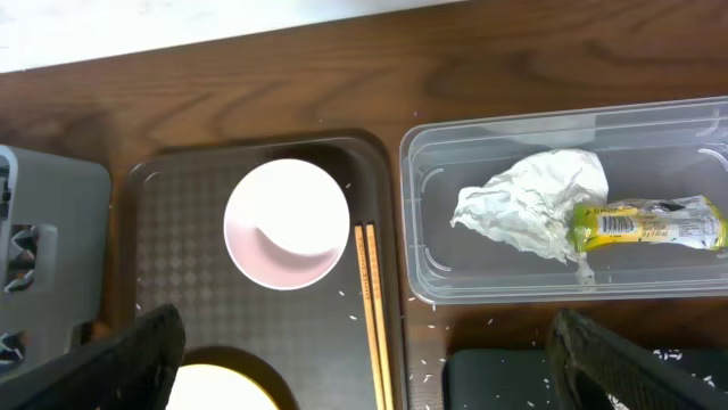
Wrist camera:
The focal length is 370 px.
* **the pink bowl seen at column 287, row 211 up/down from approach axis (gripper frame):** Down by 93 millimetres.
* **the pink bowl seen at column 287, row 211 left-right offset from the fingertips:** Left by 77 millimetres.
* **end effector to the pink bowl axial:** 268 millimetres.
